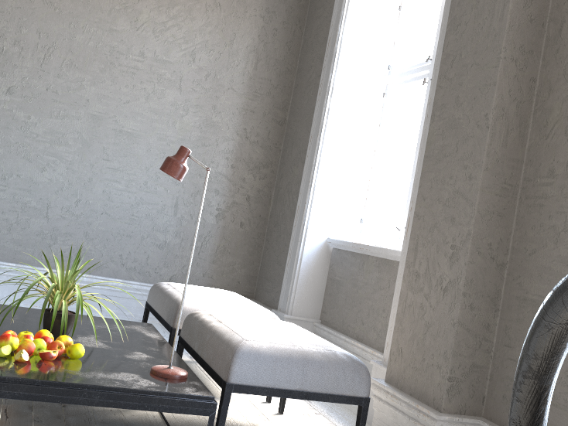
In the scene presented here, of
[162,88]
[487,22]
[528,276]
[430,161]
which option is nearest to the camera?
[528,276]

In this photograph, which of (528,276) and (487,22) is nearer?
(528,276)

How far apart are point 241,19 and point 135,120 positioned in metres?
1.21

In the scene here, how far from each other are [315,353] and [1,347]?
1119 millimetres

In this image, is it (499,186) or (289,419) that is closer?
(499,186)

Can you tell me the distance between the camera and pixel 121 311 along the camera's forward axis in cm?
529

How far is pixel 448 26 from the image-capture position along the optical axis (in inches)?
127

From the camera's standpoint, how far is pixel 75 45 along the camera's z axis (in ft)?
16.8

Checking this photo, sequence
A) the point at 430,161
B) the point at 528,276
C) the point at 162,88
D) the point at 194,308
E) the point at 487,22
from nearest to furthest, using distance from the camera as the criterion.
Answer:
1. the point at 528,276
2. the point at 487,22
3. the point at 430,161
4. the point at 194,308
5. the point at 162,88

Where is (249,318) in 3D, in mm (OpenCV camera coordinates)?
(-154, 467, 3065)

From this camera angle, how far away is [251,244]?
223 inches

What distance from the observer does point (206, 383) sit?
3.74 metres

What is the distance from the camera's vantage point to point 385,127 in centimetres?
499

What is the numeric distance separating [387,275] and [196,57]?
2445 millimetres

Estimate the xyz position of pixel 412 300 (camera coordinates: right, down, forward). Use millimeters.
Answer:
(574, 391, 3097)

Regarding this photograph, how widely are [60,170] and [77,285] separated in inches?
103

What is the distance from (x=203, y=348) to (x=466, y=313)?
3.52 feet

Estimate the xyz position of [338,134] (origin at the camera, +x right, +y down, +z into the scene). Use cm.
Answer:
(39, -57, 494)

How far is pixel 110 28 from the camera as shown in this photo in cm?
519

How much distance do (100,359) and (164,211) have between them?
2.92 meters

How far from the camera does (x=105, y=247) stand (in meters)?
5.25

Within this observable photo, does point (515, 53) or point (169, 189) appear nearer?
point (515, 53)

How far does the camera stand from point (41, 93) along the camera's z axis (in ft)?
16.5
